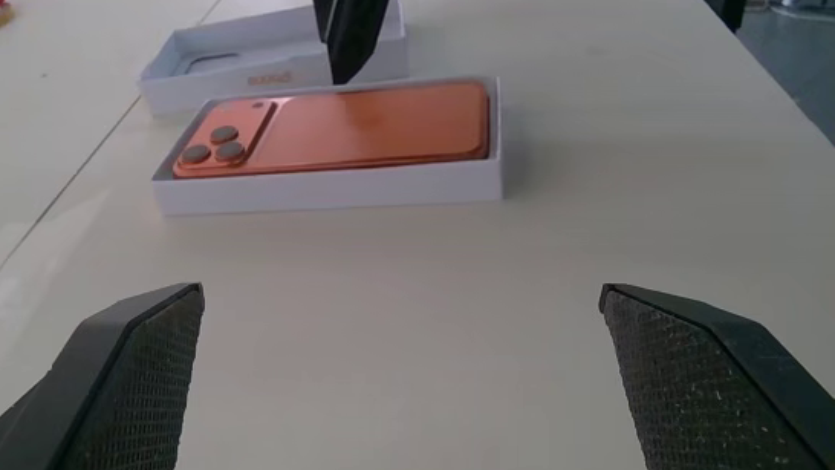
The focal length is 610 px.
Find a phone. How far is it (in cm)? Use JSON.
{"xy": [409, 124], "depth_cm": 29.3}
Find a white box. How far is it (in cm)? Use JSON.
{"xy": [476, 179], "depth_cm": 26.7}
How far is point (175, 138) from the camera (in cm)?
38.9
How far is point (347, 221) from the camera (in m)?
0.287
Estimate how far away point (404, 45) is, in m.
0.387
